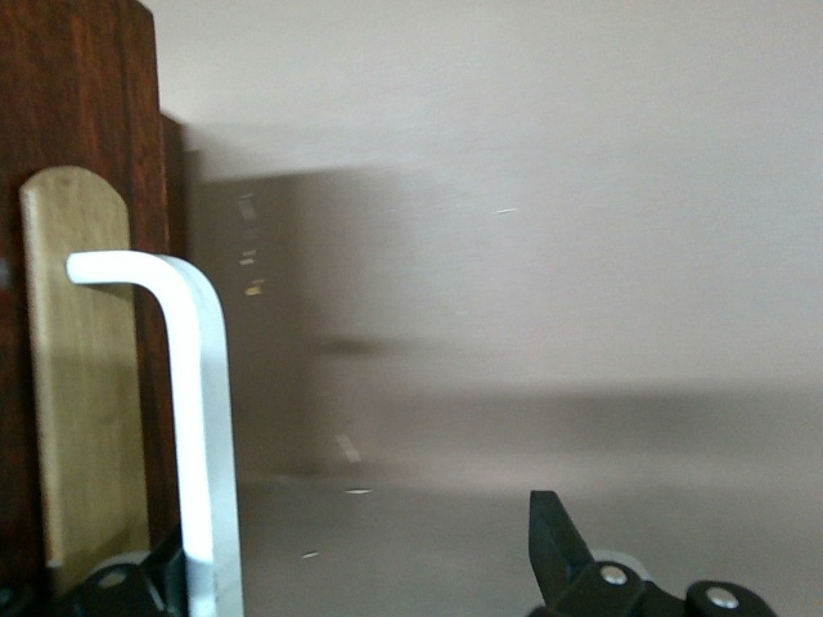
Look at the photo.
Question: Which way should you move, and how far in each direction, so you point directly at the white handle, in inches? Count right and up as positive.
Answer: (-1.6, 2.8)

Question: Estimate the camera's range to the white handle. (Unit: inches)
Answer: 4.4

